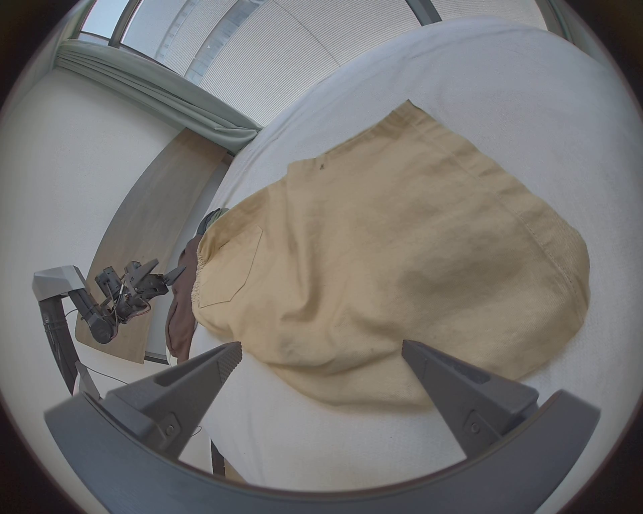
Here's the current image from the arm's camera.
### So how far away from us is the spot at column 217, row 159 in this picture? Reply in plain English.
Around 106.4cm.

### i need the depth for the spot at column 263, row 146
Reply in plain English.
The spot at column 263, row 146 sits about 57.1cm away.

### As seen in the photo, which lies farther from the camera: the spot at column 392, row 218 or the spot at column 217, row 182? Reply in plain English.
It would be the spot at column 217, row 182.

